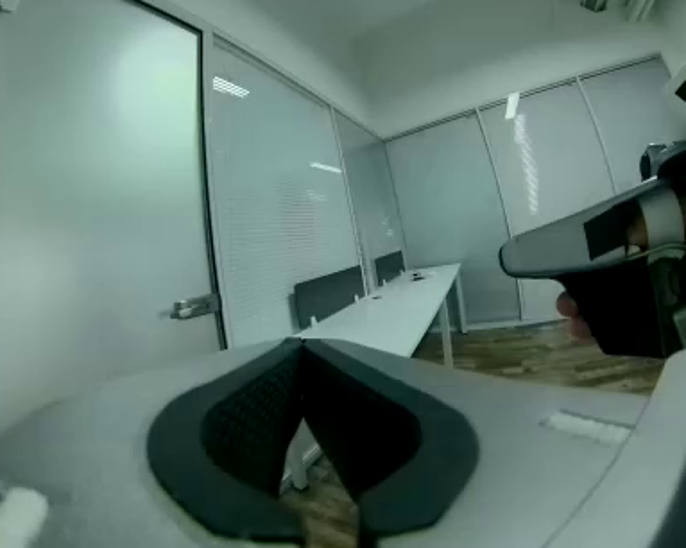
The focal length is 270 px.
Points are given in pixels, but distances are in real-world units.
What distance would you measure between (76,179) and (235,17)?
132.5 centimetres

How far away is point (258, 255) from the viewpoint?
1.166 metres

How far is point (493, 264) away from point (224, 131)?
260.5cm

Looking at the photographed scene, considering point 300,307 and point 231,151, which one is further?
point 300,307

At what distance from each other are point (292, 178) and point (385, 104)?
6.910ft

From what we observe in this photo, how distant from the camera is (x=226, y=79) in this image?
0.984 m

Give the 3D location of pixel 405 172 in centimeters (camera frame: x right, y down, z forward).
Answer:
(71.0, -107.6, 281.4)

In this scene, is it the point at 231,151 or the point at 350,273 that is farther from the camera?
the point at 350,273

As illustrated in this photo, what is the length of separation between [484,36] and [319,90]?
2085mm

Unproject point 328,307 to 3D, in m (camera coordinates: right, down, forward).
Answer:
(-0.077, 0.185, 1.530)

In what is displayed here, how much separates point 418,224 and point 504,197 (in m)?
0.898

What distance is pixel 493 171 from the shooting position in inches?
95.12

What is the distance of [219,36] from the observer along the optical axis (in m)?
0.903

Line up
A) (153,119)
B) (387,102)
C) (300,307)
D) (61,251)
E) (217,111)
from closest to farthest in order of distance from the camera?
(61,251) < (153,119) < (217,111) < (300,307) < (387,102)

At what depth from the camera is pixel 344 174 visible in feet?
6.300

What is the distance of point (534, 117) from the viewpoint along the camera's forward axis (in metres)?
2.119

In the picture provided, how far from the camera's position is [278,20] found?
135.2 cm

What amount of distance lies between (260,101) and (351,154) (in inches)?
40.29

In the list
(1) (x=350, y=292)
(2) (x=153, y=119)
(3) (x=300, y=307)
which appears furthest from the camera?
(1) (x=350, y=292)

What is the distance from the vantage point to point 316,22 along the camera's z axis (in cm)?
185.1

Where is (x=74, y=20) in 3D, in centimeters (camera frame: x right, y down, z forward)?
(-87.7, -79.5, 36.0)

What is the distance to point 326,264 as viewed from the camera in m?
1.629

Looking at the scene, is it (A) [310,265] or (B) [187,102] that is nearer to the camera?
(B) [187,102]
